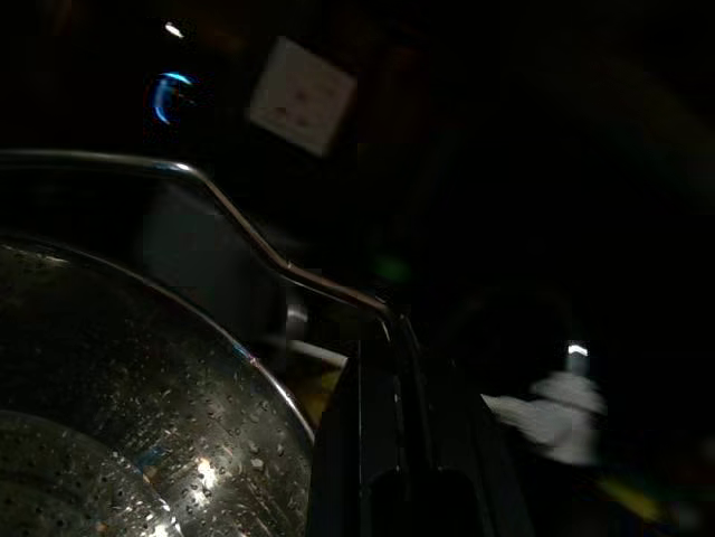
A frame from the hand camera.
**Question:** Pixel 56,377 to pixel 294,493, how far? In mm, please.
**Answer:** About 91 mm.

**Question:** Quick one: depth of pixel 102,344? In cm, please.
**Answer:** About 16.1 cm.

